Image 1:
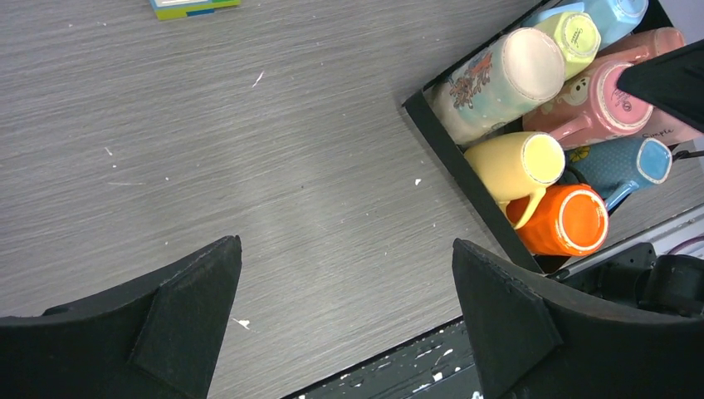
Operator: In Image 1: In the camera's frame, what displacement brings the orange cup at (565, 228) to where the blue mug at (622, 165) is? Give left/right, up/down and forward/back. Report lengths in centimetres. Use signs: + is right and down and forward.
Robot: 7.9, -7.3, 1.8
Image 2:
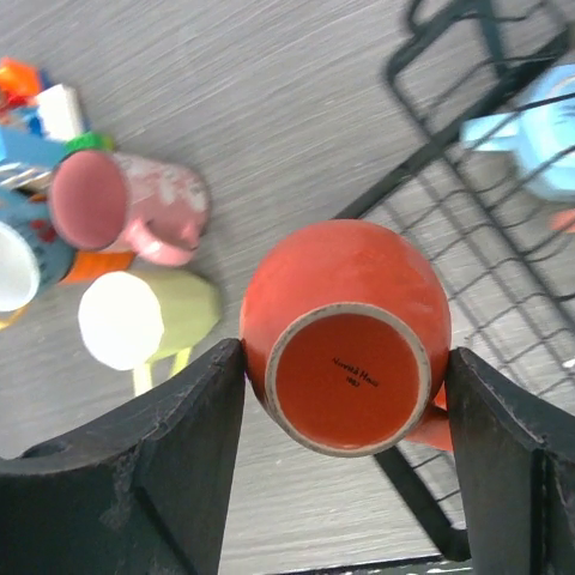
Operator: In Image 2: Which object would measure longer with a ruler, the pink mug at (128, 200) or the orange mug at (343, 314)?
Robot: pink mug
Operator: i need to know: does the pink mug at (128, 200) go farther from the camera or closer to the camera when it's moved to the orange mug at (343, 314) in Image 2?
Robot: closer
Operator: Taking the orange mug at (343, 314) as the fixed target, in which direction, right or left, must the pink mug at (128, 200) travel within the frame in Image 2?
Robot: right
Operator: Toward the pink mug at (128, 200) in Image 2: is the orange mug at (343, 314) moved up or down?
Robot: up
